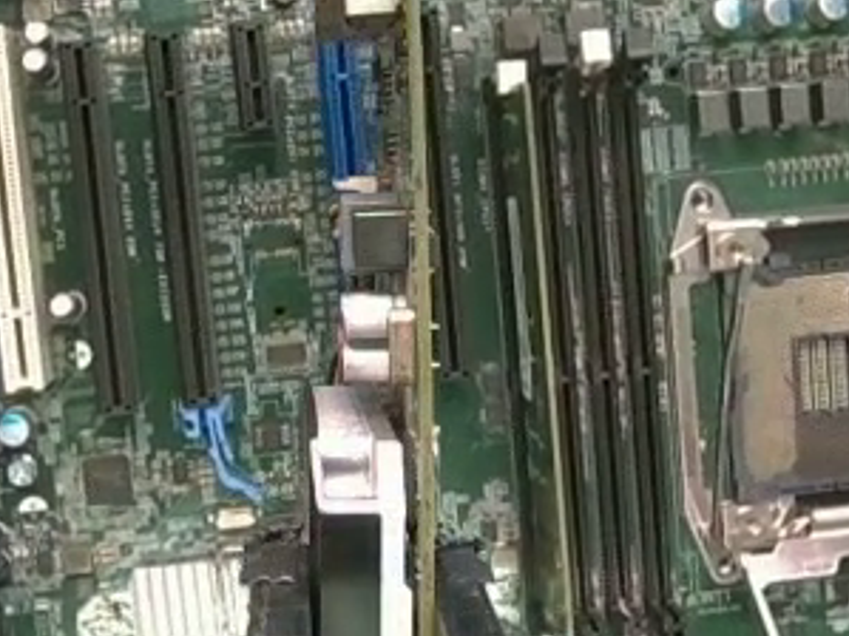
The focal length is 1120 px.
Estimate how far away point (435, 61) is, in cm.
26.9
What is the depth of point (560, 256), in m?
0.274
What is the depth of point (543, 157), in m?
0.273
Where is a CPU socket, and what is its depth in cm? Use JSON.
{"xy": [819, 373], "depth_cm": 28.1}
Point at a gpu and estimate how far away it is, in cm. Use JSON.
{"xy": [364, 481], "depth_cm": 13.8}
